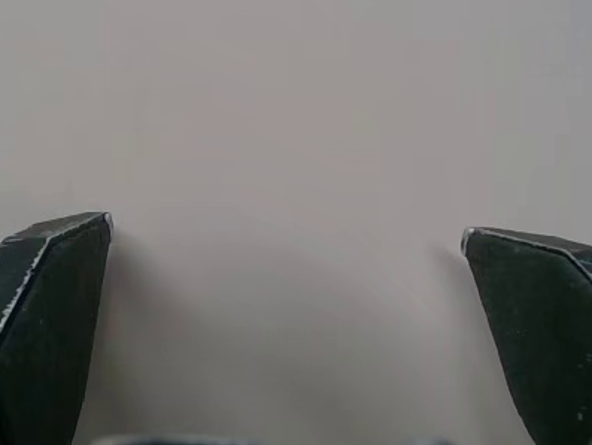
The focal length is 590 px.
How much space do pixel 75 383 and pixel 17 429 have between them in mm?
19

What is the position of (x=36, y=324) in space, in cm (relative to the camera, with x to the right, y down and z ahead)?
(-2.9, 1.2, 6.5)

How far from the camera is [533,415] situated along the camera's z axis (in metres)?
0.085

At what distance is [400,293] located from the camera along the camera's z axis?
10.8 cm

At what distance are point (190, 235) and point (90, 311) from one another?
2.7 cm

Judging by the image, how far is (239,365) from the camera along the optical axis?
96mm

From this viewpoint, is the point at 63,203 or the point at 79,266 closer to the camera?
the point at 79,266

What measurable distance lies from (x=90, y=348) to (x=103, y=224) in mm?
18

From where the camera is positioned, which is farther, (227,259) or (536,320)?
(227,259)

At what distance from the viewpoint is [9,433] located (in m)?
0.059

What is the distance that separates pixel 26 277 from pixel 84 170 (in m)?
0.048

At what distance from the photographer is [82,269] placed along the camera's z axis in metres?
0.082

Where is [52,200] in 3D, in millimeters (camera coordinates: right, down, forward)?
(-45, -4, 106)

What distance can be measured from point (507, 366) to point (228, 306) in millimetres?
45

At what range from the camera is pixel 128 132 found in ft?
0.381

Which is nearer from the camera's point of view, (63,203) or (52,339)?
(52,339)

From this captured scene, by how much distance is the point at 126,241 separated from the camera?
0.342 feet

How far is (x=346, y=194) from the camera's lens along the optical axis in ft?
0.385

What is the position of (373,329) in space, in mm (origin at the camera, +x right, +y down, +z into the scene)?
(13, 18, 104)

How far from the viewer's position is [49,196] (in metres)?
0.106
